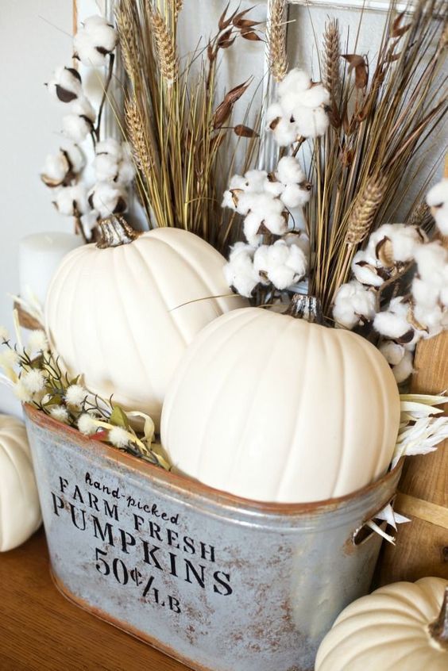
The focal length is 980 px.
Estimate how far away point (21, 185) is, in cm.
140.8
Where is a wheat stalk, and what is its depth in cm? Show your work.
Pixel: (331, 59)
Edge pixels: (331, 20), (334, 99)
Span in pixels = sqrt((334 - 331)^2 + (99 - 20)^2) = 79 px
Physical span: about 8.0 cm
Depth = focal length * physical span / span in pixels = 980 * 8.0 / 79 = 99.2 cm
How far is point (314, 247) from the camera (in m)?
1.099
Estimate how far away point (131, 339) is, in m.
1.063
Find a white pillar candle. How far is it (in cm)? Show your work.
Pixel: (42, 262)
Edge pixels: (21, 297), (59, 232)
Span in pixels = sqrt((59 - 21)^2 + (297 - 232)^2) = 75 px
Physical span: about 9.6 cm
Depth = focal length * physical span / span in pixels = 980 * 9.6 / 75 = 125.4 cm
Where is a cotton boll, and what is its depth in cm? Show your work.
Pixel: (94, 41)
Edge pixels: (86, 64), (102, 17)
Span in pixels = sqrt((102 - 86)^2 + (64 - 17)^2) = 50 px
Physical span: about 5.8 cm
Depth = focal length * physical span / span in pixels = 980 * 5.8 / 50 = 113.7 cm
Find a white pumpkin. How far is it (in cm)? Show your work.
Pixel: (280, 410)
Edge pixels: (166, 398), (397, 419)
Span in pixels = sqrt((397 - 166)^2 + (419 - 398)^2) = 232 px
Physical span: about 22.7 cm
Depth = focal length * physical span / span in pixels = 980 * 22.7 / 232 = 95.9 cm
